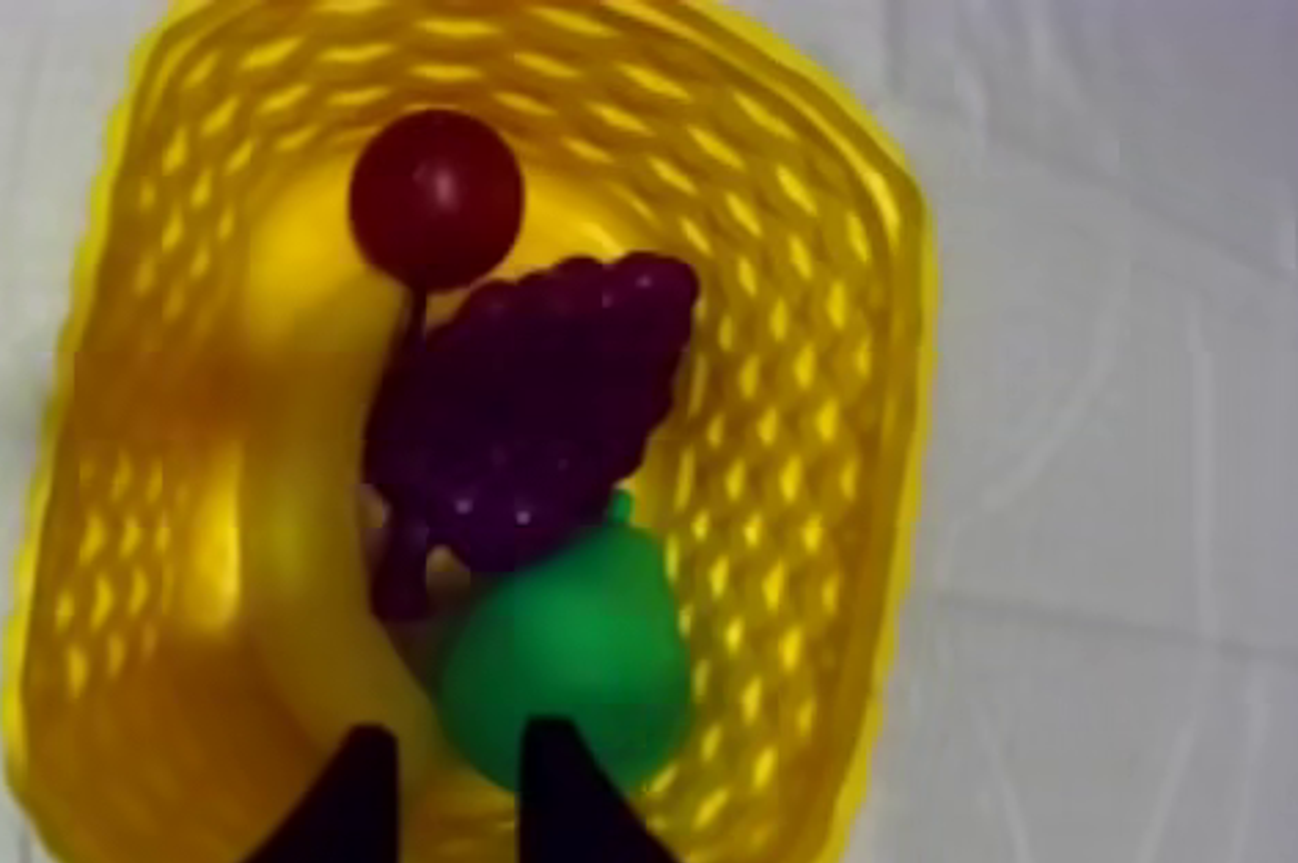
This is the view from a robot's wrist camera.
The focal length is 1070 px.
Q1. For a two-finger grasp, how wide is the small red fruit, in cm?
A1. approximately 4.7 cm

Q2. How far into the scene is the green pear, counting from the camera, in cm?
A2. approximately 25.6 cm

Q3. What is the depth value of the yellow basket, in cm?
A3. approximately 25.2 cm

